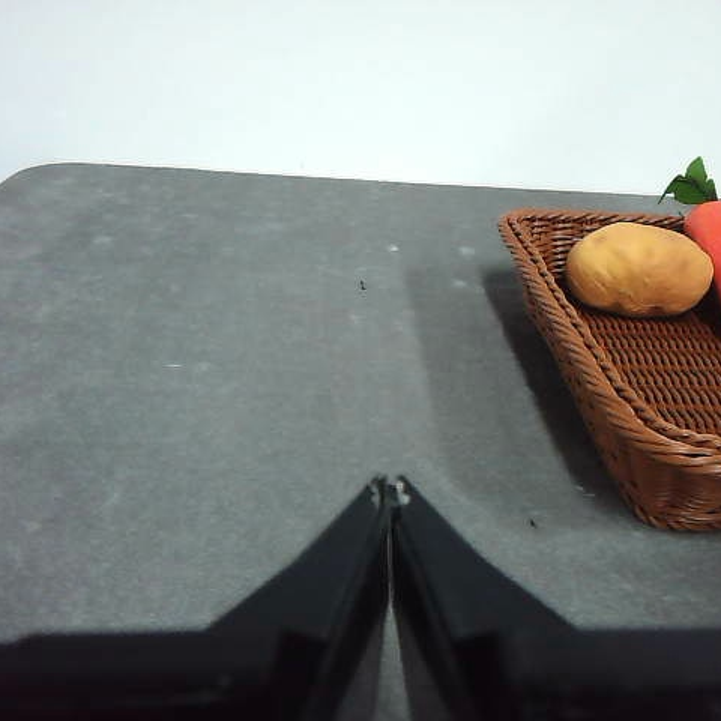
which direction does the rounded yellow-orange potato have to move sideways to be centered in the pic? Left
Is the width of the rounded yellow-orange potato over 4 cm? Yes
Ignoring left and right, is the carrot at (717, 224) up or down from the wicker basket at (711, 442) in the picture? Up
If the rounded yellow-orange potato is your reference, is the wicker basket at (711, 442) up or down in this image? Down
If the wicker basket at (711, 442) is the reference, is the carrot closer to the camera or farther away? Farther
The rounded yellow-orange potato is where the wicker basket at (711, 442) needs to go. Does it have to move closer to the camera or farther from the camera? Farther
